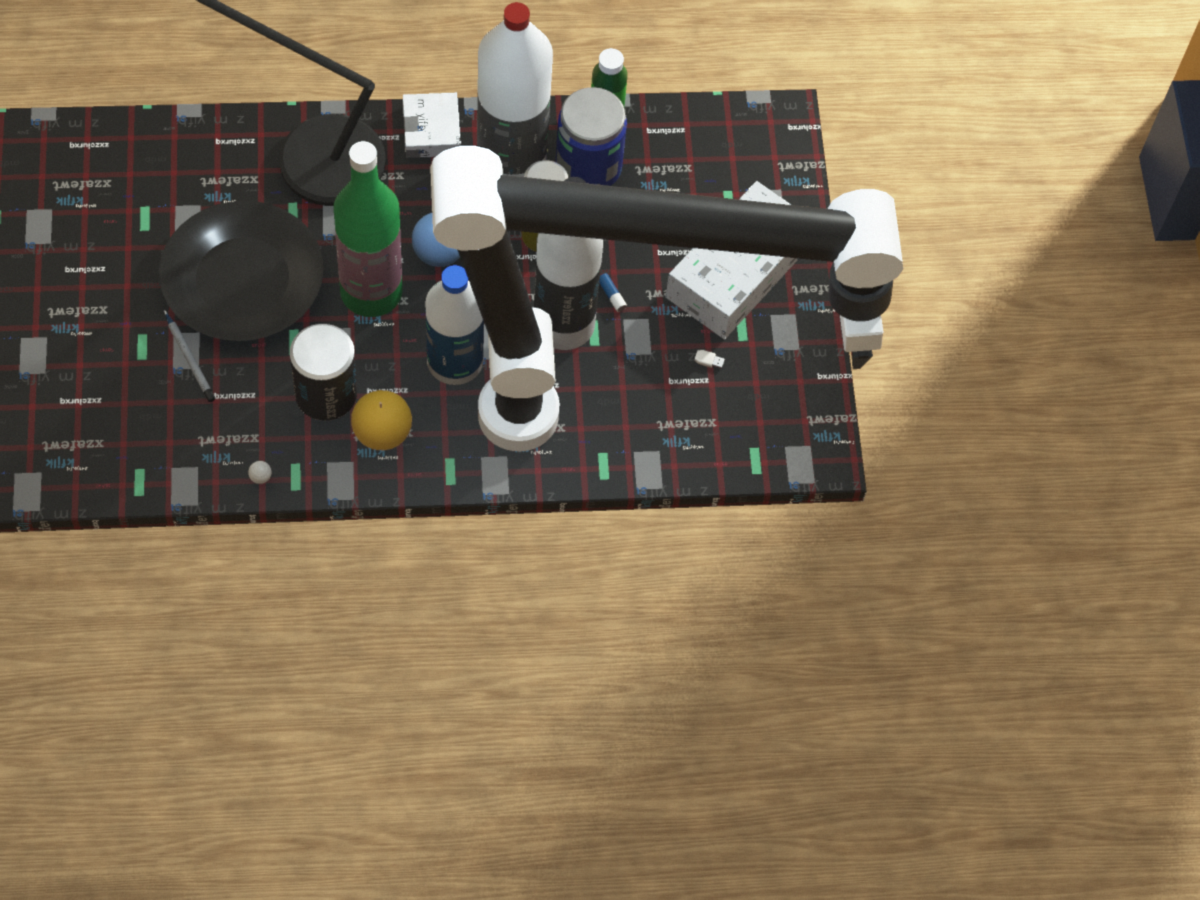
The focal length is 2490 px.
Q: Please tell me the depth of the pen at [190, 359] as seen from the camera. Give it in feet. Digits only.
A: 10
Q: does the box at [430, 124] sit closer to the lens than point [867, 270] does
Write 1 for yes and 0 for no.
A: 0
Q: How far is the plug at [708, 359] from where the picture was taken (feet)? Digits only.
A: 10
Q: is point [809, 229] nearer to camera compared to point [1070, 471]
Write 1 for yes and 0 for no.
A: 1
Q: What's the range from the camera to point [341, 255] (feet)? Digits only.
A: 10
